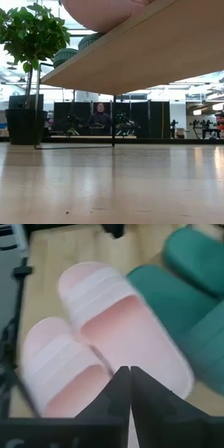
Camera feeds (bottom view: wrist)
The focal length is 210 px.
So how far away from us is the pink slides located at (114,336) in this picture? (Unit: inches) Just the number.
11
